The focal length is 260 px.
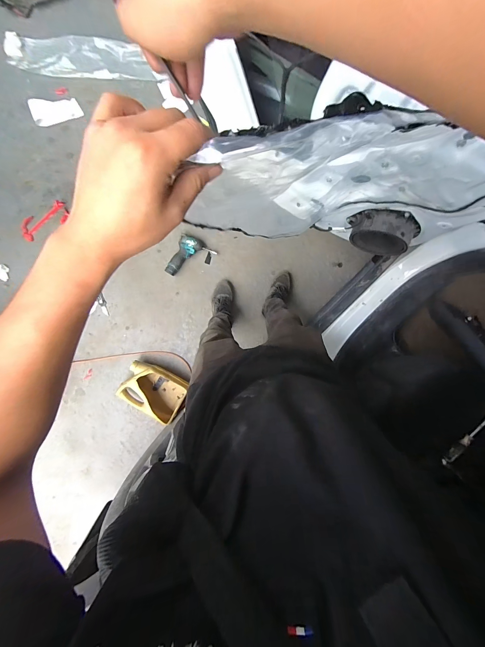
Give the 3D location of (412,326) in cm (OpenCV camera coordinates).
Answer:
(66.9, 1.1, 100.6)

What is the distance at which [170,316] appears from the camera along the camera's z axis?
124.2 cm

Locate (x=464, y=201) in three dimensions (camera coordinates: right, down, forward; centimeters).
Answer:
(45.1, -24.8, 51.9)

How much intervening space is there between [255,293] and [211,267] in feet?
0.832

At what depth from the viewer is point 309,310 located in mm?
1316

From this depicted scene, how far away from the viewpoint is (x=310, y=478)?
244mm

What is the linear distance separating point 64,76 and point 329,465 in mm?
1819

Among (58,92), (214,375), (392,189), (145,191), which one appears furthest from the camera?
(58,92)

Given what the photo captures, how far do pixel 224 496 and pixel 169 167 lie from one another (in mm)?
297

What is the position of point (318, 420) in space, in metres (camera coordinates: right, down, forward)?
(0.086, 0.109, 0.286)

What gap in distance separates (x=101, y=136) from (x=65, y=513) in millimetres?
1755

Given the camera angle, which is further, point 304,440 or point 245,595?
point 304,440

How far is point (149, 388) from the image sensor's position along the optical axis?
4.043 feet

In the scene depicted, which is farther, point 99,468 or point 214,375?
point 99,468

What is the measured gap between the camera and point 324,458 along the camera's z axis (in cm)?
25.1

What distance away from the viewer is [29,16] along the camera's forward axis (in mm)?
1139

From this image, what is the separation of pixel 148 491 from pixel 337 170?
749mm

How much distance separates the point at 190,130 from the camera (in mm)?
169

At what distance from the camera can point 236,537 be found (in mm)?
224

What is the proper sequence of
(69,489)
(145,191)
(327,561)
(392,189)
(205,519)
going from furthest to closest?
(69,489) → (392,189) → (205,519) → (327,561) → (145,191)

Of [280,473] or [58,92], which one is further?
[58,92]

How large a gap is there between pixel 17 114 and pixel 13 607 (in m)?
1.732

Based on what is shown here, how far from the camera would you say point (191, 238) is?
3.949ft
